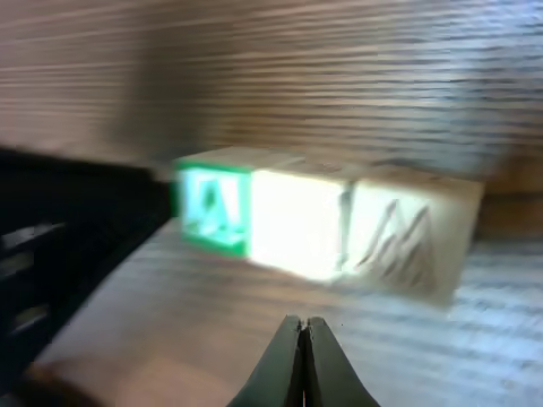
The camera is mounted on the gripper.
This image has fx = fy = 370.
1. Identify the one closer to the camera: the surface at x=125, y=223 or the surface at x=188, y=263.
surface at x=125, y=223
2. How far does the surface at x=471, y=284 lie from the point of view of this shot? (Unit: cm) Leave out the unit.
11.3
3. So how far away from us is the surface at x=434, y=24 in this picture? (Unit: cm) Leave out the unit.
10.2
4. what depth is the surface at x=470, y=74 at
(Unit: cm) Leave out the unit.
10.0
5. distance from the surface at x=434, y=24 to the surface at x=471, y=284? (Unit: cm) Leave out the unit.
8.1
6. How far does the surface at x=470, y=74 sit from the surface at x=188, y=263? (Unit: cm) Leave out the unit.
14.7
